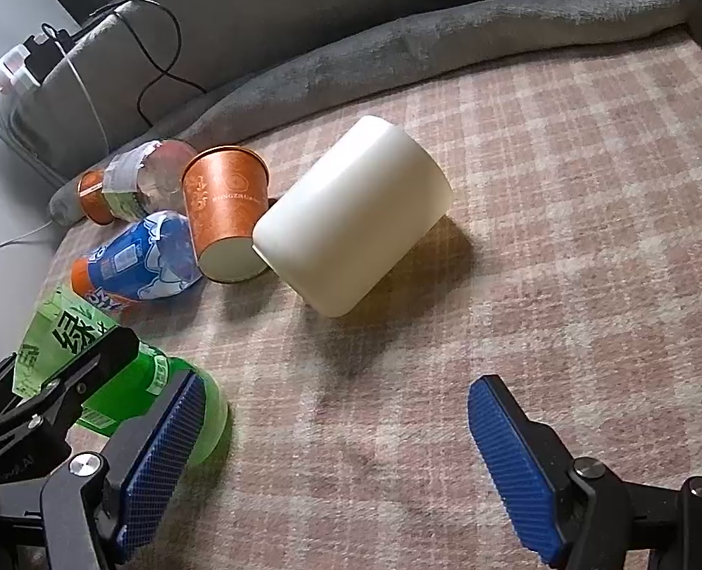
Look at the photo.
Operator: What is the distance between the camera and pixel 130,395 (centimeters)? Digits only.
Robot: 19.8
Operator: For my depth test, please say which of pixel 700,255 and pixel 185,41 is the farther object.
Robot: pixel 185,41
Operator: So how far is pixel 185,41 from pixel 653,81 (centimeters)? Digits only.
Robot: 42.5
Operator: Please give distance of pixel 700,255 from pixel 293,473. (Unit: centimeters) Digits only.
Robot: 23.4
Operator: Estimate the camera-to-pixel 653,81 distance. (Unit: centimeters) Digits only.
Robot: 22.7
